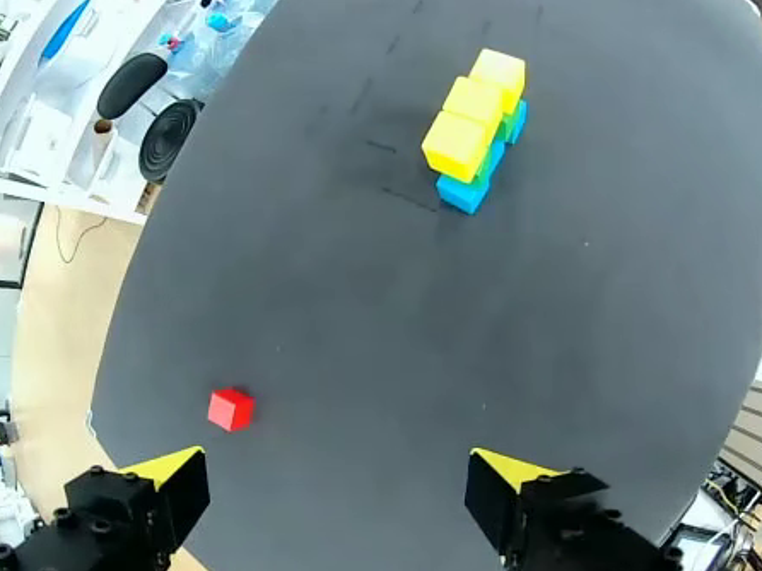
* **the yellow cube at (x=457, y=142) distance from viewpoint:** 183 mm.
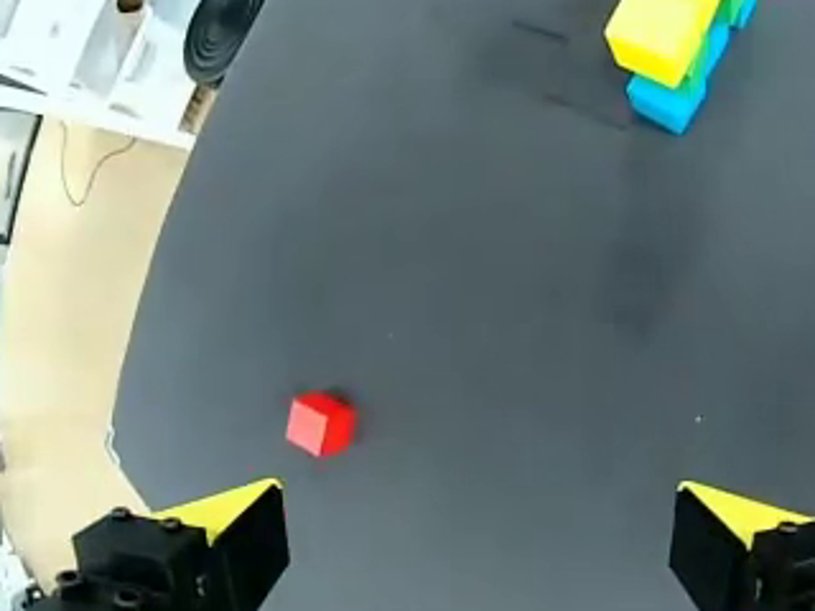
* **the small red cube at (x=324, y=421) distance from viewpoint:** 317 mm.
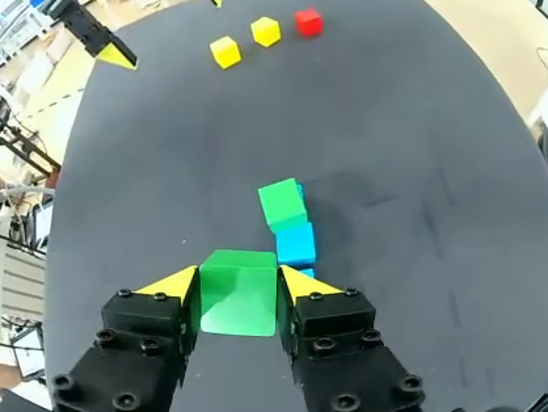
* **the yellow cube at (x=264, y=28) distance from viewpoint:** 360 mm.
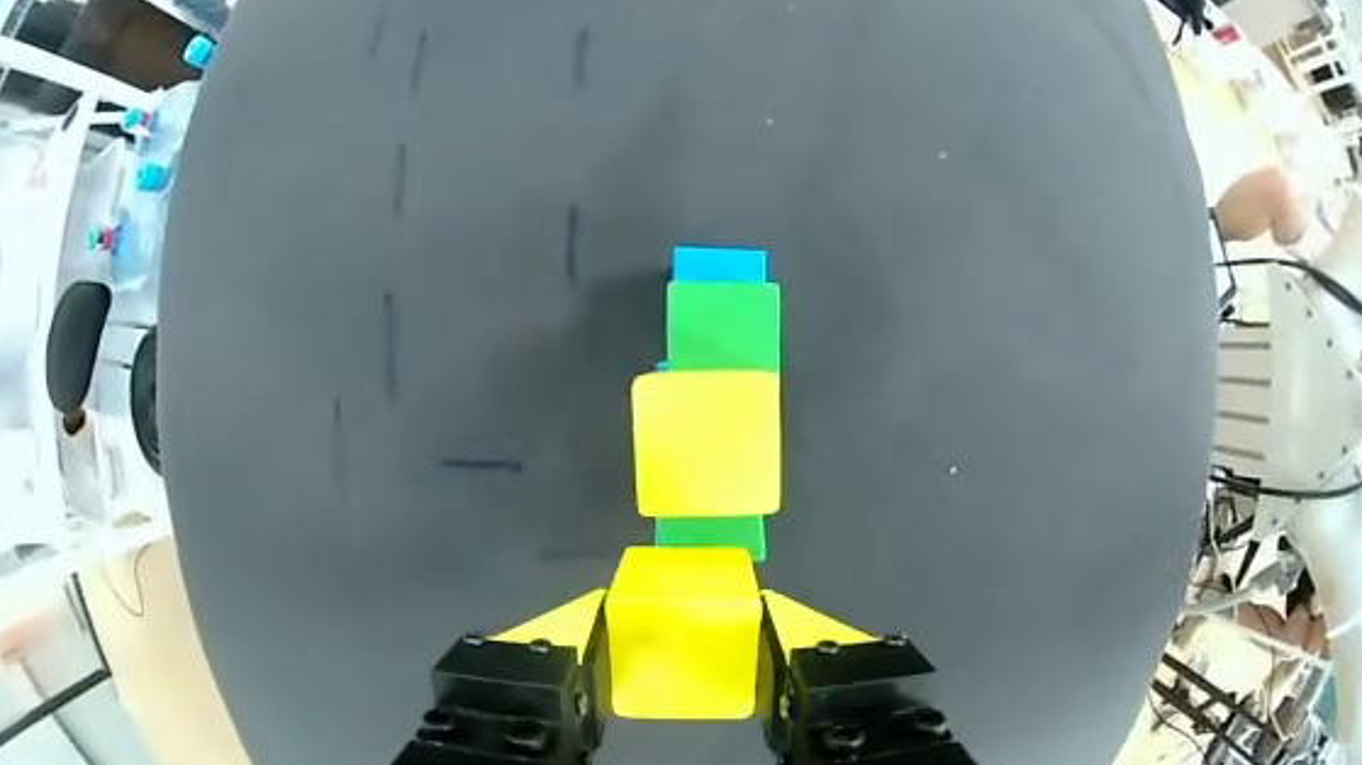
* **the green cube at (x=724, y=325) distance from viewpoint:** 132 mm.
